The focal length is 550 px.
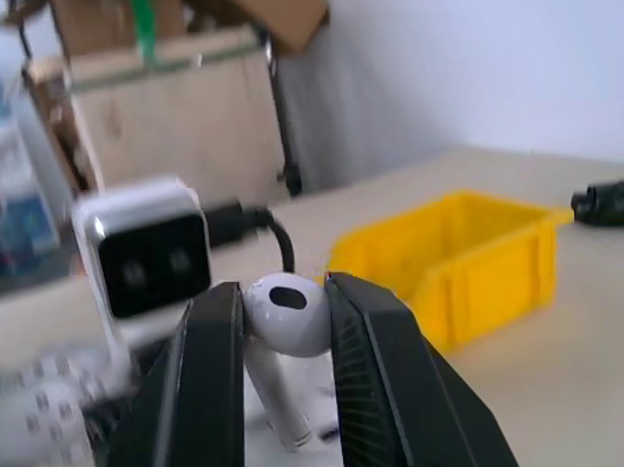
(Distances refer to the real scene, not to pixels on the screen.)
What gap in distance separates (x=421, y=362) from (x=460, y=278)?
37.9 centimetres

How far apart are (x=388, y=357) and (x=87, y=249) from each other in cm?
15.6

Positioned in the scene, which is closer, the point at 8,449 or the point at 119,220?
the point at 119,220

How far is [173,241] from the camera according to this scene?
0.671ft

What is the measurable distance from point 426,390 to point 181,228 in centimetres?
15.5

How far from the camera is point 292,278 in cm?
10.1

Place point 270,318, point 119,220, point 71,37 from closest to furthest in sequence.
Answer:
point 270,318, point 119,220, point 71,37

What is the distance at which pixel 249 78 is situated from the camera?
1120 mm

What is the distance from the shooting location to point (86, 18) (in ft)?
3.167

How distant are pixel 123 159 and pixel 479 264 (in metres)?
0.797

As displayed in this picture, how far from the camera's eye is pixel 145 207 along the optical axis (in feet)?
0.652

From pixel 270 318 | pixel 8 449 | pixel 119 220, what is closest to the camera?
pixel 270 318

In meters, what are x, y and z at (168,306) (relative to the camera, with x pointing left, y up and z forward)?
(0.058, -0.029, 0.212)

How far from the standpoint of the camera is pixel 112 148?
102.6 centimetres

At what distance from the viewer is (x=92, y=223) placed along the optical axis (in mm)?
192

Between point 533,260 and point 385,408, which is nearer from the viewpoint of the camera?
point 385,408

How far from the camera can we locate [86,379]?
271 millimetres

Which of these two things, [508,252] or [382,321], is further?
[508,252]

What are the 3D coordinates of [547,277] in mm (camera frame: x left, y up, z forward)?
(-207, -39, 501)

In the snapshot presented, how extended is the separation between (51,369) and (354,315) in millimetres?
249

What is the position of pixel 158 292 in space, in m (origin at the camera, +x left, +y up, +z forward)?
(0.060, -0.023, 0.208)

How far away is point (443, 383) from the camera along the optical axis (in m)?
0.067

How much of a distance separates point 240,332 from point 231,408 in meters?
0.016
